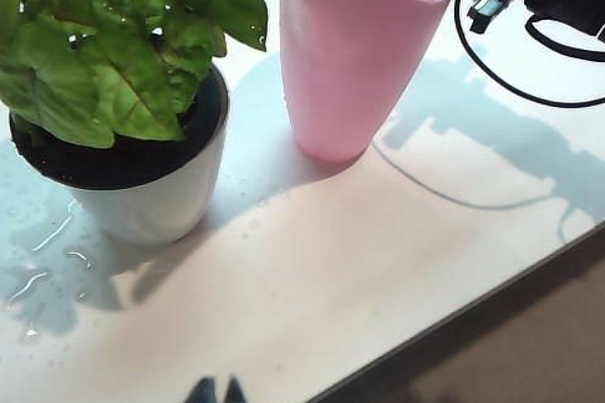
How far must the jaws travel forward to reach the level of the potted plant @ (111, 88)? About 0.180 m.
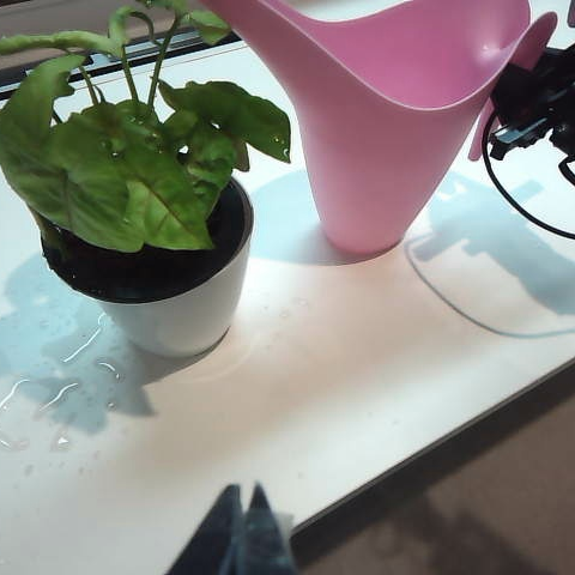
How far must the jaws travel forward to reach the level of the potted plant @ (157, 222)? About 0.178 m.
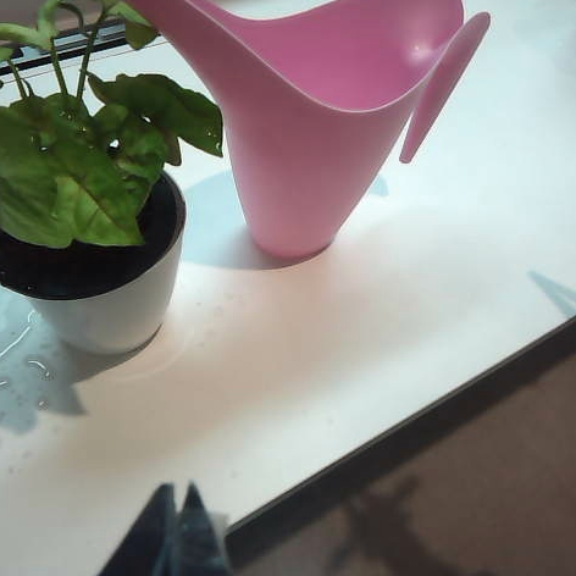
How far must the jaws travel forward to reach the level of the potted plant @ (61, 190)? About 0.180 m.
